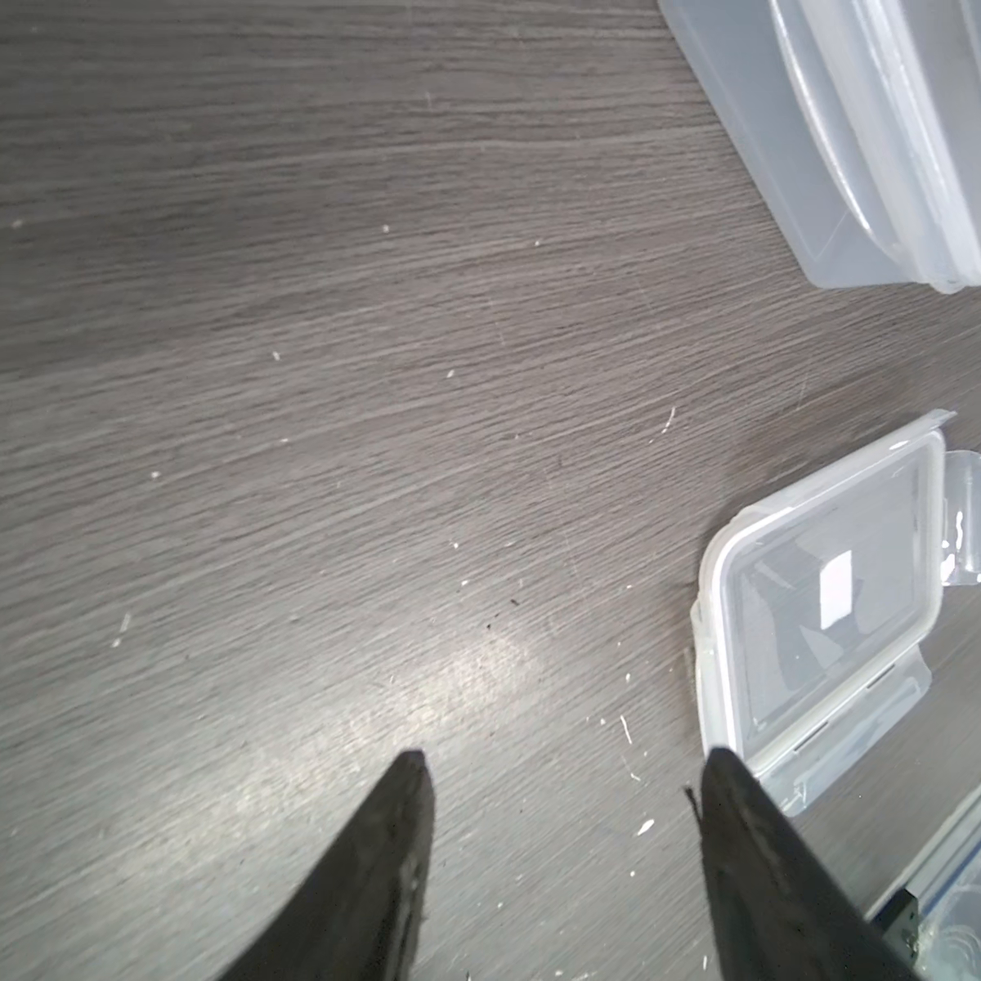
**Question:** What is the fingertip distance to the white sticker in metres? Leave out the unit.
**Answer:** 0.278

